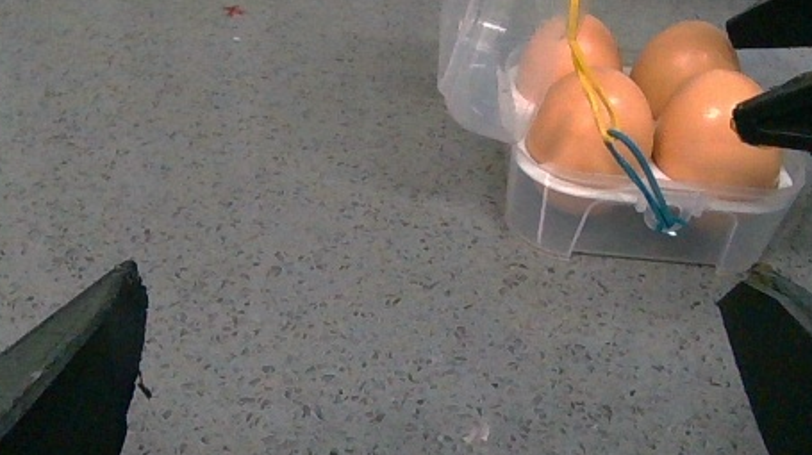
the egg at <700, 150> approach depth from the fingertips (mm) = 119
the egg at <700, 150> side relative to gripper (left/right) = right
